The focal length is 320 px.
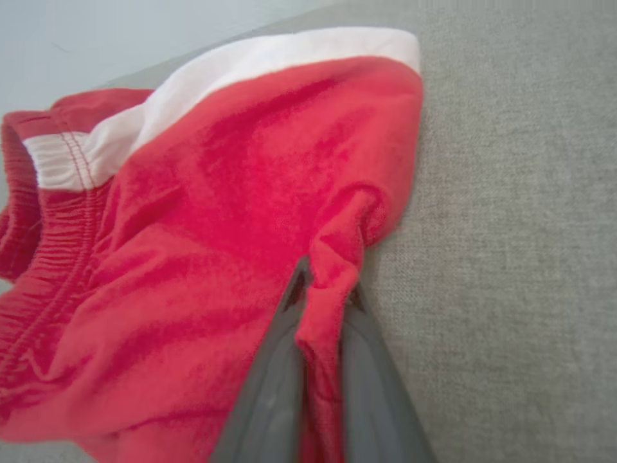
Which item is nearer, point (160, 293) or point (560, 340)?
point (560, 340)

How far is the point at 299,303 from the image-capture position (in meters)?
0.08

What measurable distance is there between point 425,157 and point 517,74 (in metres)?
0.05

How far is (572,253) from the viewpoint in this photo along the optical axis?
0.257ft

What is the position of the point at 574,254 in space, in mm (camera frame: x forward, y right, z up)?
(78, 73, -6)

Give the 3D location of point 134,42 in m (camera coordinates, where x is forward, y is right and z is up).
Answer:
(0.508, -0.265, 0.287)

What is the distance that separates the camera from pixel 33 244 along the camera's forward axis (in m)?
0.13

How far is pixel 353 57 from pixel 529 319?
0.324 feet

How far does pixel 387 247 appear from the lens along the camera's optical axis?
0.333ft

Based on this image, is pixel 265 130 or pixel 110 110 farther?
pixel 110 110

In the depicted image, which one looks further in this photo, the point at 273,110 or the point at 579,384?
the point at 273,110

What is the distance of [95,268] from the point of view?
12.1 cm

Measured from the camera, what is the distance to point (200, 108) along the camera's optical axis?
0.392 ft

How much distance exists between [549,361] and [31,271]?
17.4 cm

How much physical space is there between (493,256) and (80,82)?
2.442 feet

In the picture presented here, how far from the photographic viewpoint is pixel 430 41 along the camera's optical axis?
0.511 feet

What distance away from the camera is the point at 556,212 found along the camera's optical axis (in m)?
0.09

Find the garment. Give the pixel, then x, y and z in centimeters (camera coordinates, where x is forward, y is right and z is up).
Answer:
(231,193), at (11.5, -2.7, 1.3)
